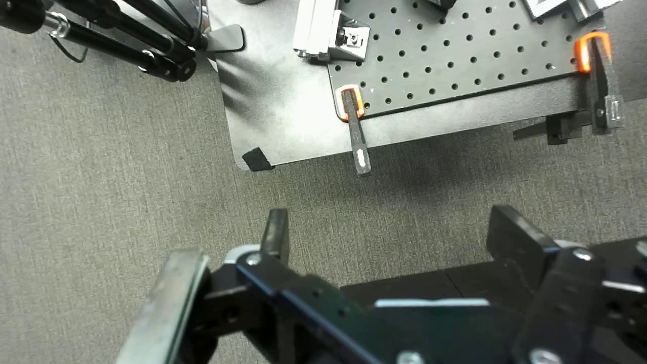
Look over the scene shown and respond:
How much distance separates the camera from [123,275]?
4.413 ft

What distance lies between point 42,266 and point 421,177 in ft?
4.621

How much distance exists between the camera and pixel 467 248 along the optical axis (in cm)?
115.6

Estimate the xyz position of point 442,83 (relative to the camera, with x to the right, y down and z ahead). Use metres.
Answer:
(0.133, -0.114, 0.423)

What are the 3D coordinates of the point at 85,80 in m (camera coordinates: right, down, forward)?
(-0.832, -0.359, 1.290)

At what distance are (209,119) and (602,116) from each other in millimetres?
1112

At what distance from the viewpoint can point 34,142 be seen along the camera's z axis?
1.338 metres

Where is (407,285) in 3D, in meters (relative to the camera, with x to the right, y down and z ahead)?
(0.243, 0.303, 1.096)

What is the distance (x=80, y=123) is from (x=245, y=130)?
3.753 ft

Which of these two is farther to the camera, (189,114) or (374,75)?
(189,114)

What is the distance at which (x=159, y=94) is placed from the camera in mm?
1263

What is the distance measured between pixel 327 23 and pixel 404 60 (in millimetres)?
96

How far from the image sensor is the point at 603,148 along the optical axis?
3.579ft

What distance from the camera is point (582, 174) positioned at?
110.2 centimetres

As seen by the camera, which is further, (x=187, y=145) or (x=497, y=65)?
(x=187, y=145)

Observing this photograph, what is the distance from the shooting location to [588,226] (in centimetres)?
110.6

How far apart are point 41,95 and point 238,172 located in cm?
76.6

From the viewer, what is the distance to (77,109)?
130.5 centimetres

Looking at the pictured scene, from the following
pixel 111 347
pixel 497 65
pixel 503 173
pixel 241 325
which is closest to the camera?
pixel 241 325

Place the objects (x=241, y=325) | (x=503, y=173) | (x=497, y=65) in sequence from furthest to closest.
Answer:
(x=503, y=173), (x=497, y=65), (x=241, y=325)

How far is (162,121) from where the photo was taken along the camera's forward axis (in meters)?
1.272

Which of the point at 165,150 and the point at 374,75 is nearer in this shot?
the point at 374,75

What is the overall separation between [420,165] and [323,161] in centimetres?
30.4
